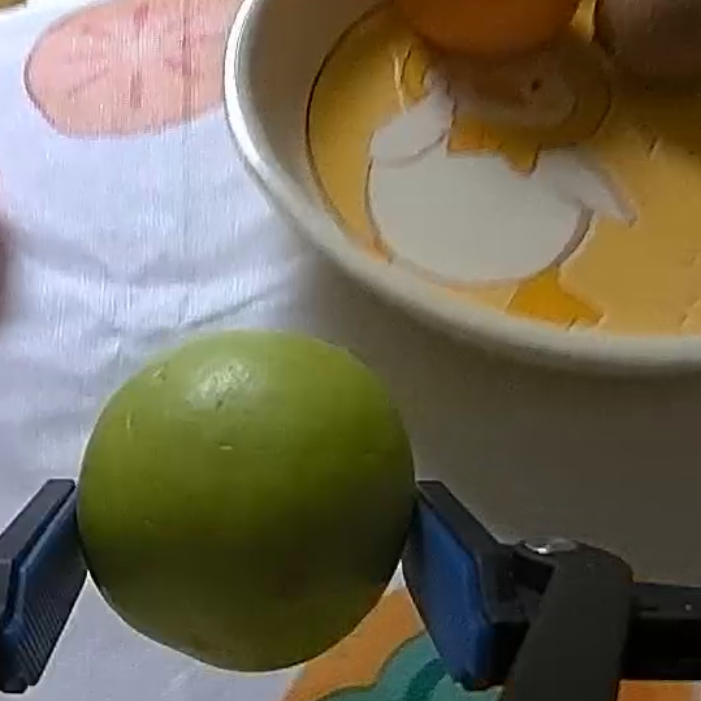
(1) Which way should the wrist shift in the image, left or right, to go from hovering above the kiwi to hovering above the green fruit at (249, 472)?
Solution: left
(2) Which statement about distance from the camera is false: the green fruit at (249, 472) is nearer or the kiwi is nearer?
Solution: the kiwi is nearer
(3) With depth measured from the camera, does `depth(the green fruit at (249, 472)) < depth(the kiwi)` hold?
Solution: yes
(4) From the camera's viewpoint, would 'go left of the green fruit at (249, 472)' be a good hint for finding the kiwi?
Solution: no
